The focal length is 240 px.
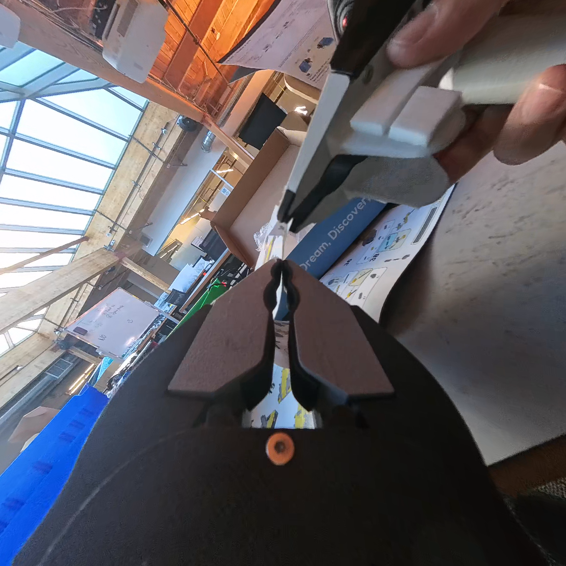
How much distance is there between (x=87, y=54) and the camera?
7.714 ft

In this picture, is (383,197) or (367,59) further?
(383,197)

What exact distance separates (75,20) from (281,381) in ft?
12.568

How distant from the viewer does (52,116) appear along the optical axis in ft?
15.841

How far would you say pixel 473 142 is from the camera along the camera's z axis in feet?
0.374

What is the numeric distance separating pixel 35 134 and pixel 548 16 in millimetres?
7635

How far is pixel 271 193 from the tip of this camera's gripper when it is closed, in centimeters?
51.7

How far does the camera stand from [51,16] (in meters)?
1.998

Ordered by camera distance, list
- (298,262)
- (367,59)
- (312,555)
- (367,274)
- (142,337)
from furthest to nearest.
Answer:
(142,337)
(298,262)
(367,274)
(367,59)
(312,555)

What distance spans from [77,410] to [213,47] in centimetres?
693.6

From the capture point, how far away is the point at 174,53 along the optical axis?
4.286 meters

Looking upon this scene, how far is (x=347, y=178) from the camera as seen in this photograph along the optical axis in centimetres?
13.3

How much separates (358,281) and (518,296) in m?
0.123

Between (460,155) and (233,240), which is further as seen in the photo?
(233,240)

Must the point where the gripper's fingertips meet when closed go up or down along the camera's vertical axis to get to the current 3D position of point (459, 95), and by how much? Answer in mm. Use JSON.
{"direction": "up", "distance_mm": 50}

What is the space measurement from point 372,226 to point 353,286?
0.120 metres

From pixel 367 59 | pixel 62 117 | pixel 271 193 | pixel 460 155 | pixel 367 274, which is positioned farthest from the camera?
pixel 62 117

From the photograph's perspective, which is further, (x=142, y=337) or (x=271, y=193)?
(x=142, y=337)

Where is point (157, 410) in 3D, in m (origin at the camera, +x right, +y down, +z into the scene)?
(-0.032, 0.032, 0.060)

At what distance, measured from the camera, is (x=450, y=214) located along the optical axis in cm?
21.4

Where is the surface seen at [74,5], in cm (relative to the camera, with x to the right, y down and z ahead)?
(-202.3, -269.6, 230.7)

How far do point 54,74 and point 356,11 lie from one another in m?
6.790

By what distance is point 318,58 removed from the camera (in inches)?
20.31

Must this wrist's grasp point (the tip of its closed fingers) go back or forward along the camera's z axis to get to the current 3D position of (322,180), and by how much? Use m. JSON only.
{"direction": "back", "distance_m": 0.018}

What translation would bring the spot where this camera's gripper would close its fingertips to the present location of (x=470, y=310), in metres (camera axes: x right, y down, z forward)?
(0.116, 0.032, -0.005)

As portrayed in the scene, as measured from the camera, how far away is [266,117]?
1508 millimetres

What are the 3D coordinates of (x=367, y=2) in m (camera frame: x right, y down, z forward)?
(0.033, -0.108, 0.092)
